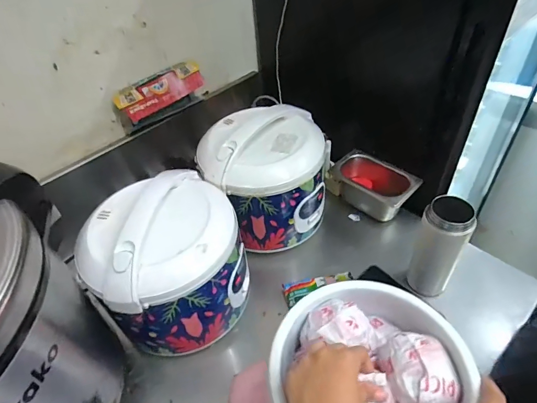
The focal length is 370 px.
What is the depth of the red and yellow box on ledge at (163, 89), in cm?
79.7
